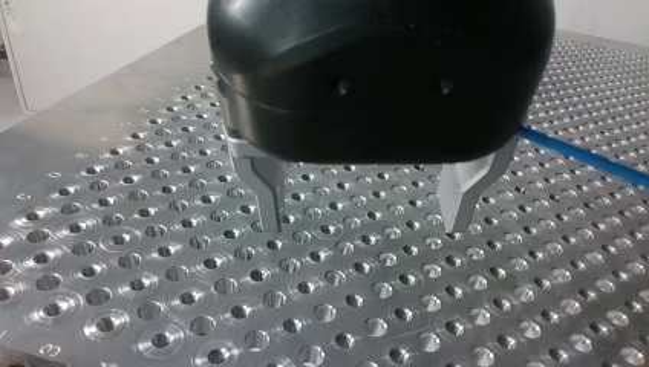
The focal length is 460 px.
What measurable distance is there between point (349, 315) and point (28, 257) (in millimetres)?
127

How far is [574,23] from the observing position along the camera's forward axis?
41.67 inches

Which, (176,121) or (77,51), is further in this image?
(77,51)

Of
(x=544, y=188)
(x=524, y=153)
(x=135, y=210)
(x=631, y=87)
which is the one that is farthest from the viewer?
(x=631, y=87)

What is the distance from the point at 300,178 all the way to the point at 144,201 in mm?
81

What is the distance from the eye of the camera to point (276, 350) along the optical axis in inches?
6.39

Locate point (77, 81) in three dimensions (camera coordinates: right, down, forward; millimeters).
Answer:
(-772, -356, 1428)

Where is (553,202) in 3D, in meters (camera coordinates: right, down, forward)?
(0.130, 0.003, 0.271)

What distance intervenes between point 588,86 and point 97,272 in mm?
466

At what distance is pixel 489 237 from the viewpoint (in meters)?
0.235

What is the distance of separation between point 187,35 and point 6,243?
0.922 ft

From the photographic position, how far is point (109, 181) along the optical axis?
228mm

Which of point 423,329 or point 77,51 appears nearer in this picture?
point 423,329

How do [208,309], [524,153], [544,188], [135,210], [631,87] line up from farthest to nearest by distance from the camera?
[631,87], [524,153], [544,188], [135,210], [208,309]

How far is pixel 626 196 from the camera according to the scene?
0.289 meters

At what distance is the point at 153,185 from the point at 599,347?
0.686 feet

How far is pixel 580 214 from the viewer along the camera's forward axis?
10.50 inches

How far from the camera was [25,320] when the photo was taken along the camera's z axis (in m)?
0.158

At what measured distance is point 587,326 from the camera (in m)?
0.193

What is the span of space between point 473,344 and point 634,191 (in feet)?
0.626

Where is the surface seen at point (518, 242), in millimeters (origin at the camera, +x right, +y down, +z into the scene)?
(96, 23, 237)

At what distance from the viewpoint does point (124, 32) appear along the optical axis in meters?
1.305

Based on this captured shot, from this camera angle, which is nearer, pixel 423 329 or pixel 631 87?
pixel 423 329
